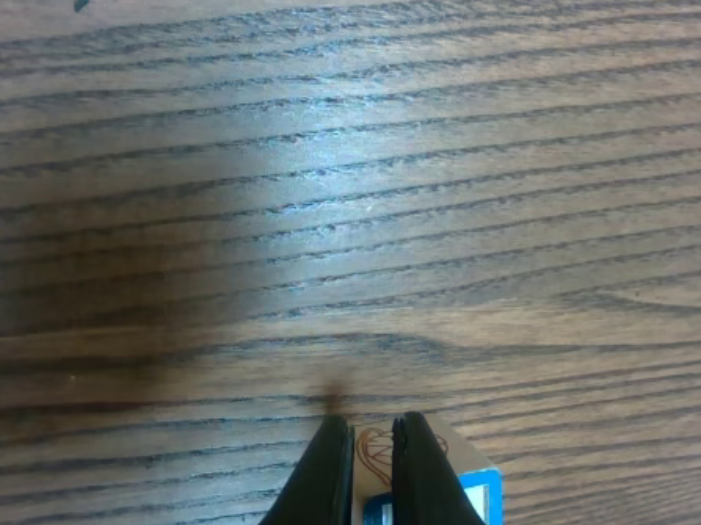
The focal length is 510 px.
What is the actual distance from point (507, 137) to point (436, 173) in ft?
0.071

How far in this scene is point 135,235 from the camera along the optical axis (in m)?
0.107

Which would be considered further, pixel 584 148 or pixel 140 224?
pixel 584 148

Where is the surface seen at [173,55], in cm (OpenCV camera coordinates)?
(-3.7, -4.3, 10.6)

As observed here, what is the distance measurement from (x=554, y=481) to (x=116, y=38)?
154 millimetres

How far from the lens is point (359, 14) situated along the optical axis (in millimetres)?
115

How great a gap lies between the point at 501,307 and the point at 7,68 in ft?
0.395

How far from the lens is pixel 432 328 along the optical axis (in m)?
0.127

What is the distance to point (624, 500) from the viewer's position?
0.148m

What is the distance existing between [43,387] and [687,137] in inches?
6.89

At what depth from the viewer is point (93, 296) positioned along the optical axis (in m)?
0.106

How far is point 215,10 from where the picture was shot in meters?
0.107

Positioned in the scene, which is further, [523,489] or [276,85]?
[523,489]

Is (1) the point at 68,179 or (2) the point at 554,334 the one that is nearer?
(1) the point at 68,179

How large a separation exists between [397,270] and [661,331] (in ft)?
0.280

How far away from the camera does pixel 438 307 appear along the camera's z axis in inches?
4.99

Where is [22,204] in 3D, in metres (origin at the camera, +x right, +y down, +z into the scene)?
(-0.064, -0.011, 0.101)

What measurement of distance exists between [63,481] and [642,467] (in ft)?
0.506

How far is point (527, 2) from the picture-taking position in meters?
0.125

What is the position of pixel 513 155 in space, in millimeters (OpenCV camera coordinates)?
(42, -27, 128)

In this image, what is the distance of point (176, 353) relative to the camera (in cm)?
11.2
